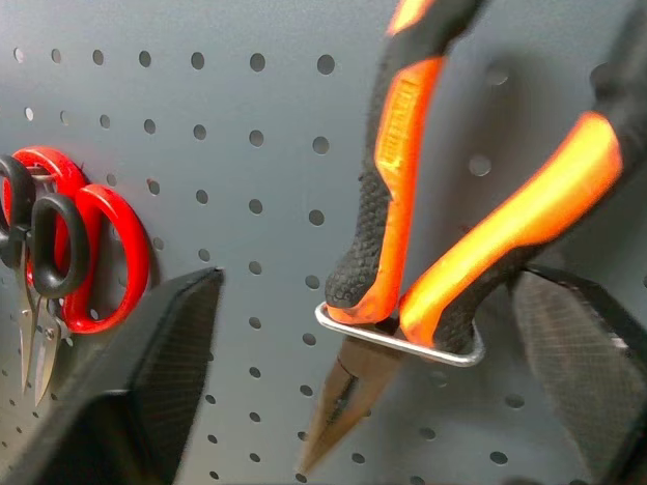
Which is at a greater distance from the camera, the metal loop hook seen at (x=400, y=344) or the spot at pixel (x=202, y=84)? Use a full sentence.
From the camera's viewpoint, the farther of the metal loop hook seen at (x=400, y=344) and the spot at pixel (x=202, y=84) is the spot at pixel (x=202, y=84).
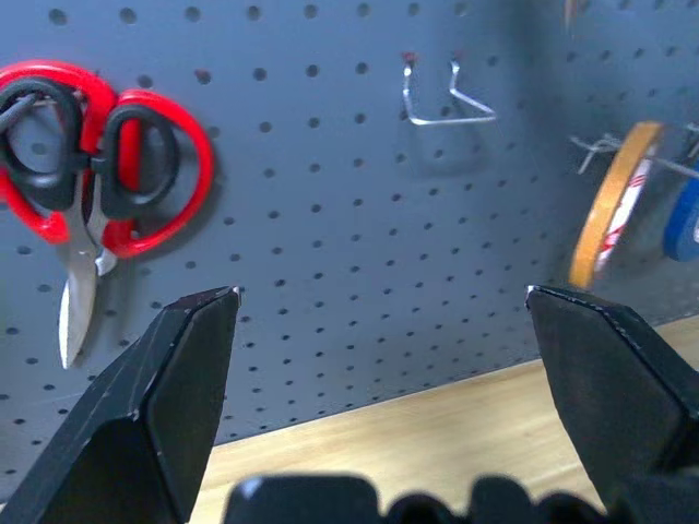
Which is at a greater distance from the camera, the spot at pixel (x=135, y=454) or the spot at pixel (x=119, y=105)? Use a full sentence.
From the camera's viewpoint, the farther of the spot at pixel (x=135, y=454) and the spot at pixel (x=119, y=105) is the spot at pixel (x=119, y=105).
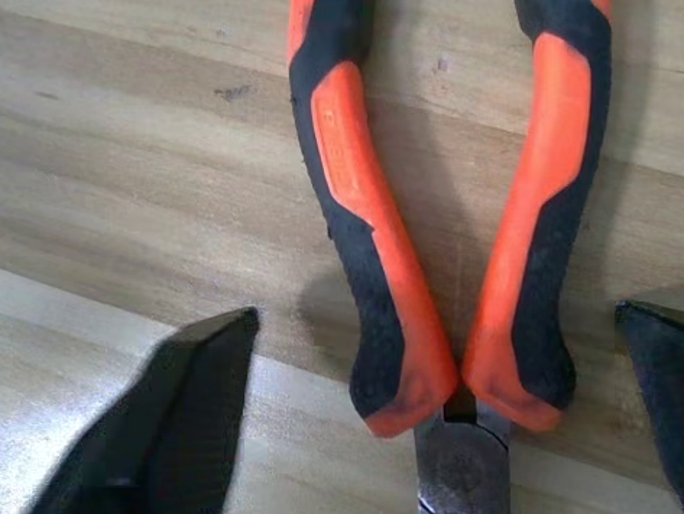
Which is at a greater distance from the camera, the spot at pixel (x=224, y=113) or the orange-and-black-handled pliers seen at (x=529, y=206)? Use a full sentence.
From the camera's viewpoint, the farther of the spot at pixel (x=224, y=113) and the orange-and-black-handled pliers seen at (x=529, y=206) is the spot at pixel (x=224, y=113).
